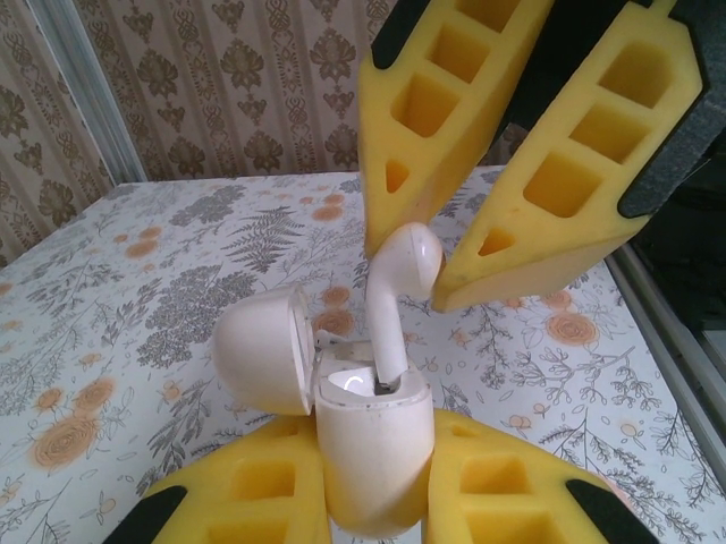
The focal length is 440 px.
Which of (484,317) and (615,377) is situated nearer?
(615,377)

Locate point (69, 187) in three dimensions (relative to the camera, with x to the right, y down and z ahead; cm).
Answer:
(-46.4, -13.3, 68.2)

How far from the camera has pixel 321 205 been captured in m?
0.599

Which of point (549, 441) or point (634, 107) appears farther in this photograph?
point (549, 441)

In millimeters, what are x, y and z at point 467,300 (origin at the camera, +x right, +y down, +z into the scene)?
(21, 6, 90)

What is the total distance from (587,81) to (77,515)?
35.2cm

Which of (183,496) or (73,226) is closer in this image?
(183,496)

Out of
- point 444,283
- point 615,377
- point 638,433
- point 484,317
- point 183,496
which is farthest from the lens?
point 484,317

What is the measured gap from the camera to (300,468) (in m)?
0.067

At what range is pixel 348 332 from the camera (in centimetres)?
38.8

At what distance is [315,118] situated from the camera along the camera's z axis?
0.699 meters

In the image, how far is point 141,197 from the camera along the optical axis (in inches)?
27.41

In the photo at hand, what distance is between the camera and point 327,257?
1.612 feet

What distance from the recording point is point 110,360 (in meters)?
0.391

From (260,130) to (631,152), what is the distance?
28.12 inches

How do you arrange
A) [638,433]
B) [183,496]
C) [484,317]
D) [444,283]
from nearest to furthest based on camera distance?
[183,496], [444,283], [638,433], [484,317]

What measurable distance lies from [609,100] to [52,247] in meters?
0.690

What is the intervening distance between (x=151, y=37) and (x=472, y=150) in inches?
28.89

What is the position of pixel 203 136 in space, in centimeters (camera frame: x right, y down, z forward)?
(-27.6, -23.0, 74.2)

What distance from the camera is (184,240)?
56.2 cm

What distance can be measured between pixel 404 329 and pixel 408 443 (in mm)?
318

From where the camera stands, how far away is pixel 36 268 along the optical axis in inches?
21.47

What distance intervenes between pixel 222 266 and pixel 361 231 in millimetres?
164
